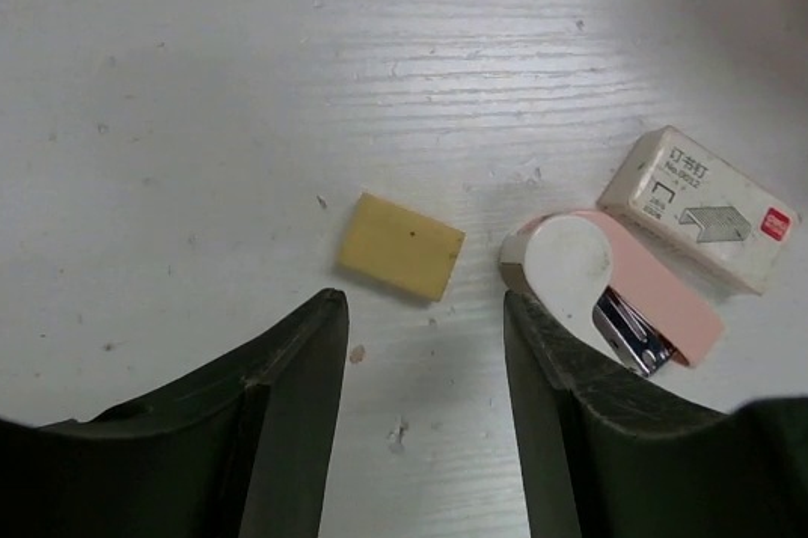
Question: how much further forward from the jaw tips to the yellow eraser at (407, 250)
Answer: Looking down the gripper's axis, the fingertips are behind the yellow eraser at (407, 250) by 2.3 cm.

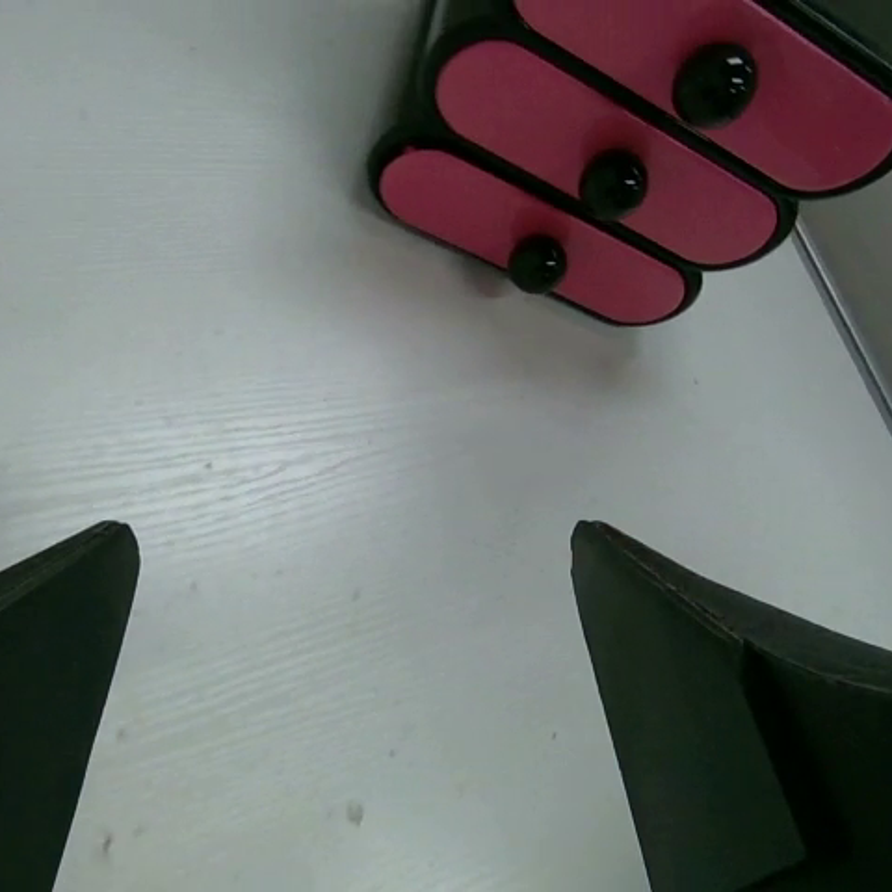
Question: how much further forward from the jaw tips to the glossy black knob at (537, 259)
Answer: Looking down the gripper's axis, the fingertips are behind the glossy black knob at (537, 259) by 22.4 cm.

